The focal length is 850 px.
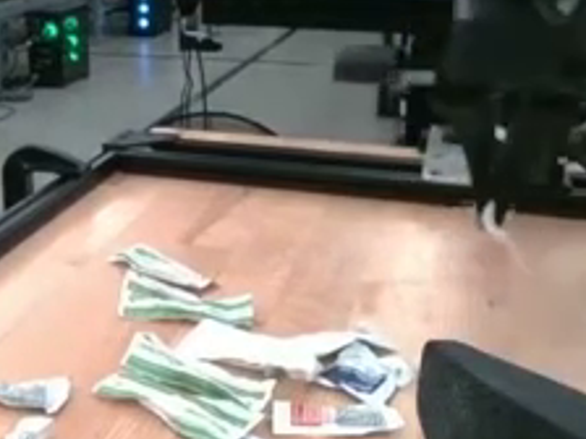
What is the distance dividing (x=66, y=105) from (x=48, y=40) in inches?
17.52

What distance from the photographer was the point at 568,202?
2.425 feet

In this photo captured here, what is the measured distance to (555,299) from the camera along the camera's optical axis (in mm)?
585

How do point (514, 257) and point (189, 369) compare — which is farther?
point (514, 257)

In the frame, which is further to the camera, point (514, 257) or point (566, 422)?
point (514, 257)

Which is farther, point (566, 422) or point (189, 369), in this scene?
point (189, 369)

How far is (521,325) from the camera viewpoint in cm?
54.5

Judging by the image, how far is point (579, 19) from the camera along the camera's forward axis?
40.8 centimetres

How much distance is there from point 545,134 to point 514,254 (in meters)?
0.203

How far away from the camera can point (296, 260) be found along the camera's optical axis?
61.9 centimetres

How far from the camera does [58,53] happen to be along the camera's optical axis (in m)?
4.617

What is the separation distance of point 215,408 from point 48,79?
15.384ft

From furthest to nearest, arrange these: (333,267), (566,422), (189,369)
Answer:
(333,267) → (189,369) → (566,422)

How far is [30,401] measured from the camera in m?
0.412

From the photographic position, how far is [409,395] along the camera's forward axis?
1.491ft

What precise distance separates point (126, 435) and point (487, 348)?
0.222 meters

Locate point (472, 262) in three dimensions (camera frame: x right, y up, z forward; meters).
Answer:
(0.120, -0.030, 0.633)

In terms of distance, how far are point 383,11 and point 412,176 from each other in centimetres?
43.3

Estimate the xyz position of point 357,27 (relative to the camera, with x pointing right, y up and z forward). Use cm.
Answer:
(7.6, 25.2, 115.6)

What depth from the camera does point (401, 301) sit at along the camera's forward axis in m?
0.565

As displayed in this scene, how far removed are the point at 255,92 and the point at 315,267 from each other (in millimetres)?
3261

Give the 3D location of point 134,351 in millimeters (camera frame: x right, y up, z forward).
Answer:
(-89, -74, 465)

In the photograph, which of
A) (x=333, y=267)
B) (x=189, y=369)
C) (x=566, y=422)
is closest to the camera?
(x=566, y=422)
